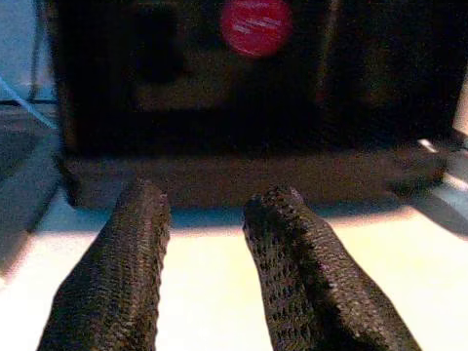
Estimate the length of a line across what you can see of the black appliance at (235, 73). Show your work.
Physical size: about 29.8 cm
Edge pixels: (55, 73), (464, 73)
Apparent size = 464 - 55 = 409 px
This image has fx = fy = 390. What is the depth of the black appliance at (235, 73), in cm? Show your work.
Distance from the camera = focal length * physical size / apparent size = 390 * 29.8 / 409 = 28.4 cm
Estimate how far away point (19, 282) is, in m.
0.220
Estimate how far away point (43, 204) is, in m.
0.308
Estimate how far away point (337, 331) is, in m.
0.060
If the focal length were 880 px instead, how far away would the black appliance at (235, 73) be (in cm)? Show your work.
Distance from the camera = focal length * physical size / apparent size = 880 * 29.8 / 409 = 64.1 cm
